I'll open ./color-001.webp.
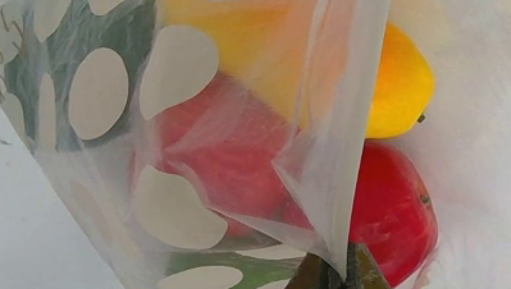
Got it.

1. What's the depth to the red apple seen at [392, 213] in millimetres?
about 249 mm
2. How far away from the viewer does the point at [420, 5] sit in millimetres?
about 266 mm
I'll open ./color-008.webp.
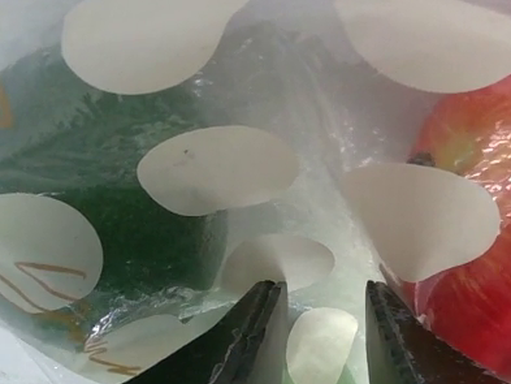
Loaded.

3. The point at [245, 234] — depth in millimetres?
about 140 mm
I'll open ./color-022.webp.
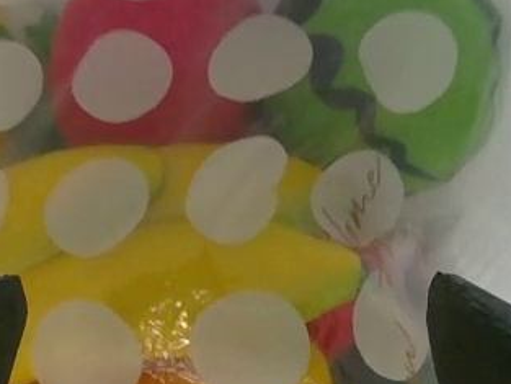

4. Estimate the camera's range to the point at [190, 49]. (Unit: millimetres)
about 228 mm
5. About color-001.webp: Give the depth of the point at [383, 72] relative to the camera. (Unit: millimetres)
about 233 mm
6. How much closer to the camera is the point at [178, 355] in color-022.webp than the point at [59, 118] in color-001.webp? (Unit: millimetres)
98 mm
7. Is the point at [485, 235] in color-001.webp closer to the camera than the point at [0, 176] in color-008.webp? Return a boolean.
false
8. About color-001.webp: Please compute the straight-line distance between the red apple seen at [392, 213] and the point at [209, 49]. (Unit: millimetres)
about 108 mm
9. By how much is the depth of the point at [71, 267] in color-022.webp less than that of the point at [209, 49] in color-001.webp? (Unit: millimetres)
46 mm
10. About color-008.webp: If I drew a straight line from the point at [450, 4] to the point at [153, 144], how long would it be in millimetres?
about 81 mm
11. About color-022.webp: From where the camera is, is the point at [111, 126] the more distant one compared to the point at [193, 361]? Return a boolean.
true
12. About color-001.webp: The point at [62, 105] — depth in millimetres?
about 290 mm
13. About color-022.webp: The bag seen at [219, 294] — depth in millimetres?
about 196 mm
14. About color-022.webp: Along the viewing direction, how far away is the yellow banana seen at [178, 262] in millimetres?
about 198 mm
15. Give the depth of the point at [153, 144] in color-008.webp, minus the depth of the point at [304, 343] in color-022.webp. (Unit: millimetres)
-72 mm
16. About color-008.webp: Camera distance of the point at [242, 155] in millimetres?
about 132 mm
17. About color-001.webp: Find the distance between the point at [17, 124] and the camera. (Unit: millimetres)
about 334 mm
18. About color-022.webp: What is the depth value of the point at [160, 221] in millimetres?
about 203 mm
